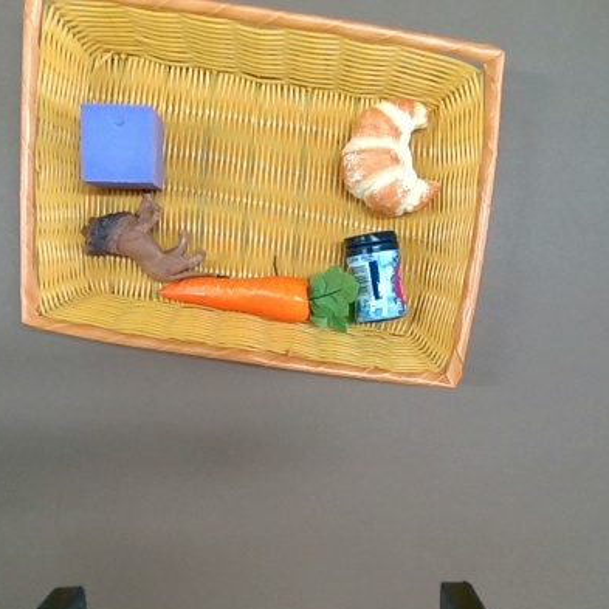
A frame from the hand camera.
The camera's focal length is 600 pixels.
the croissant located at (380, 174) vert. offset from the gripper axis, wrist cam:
up: 19.1 centimetres
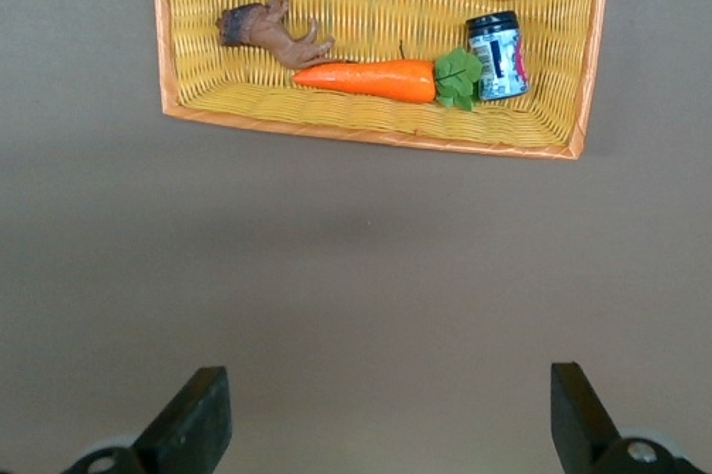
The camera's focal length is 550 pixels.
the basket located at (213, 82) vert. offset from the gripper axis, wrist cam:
up: 10.5 centimetres
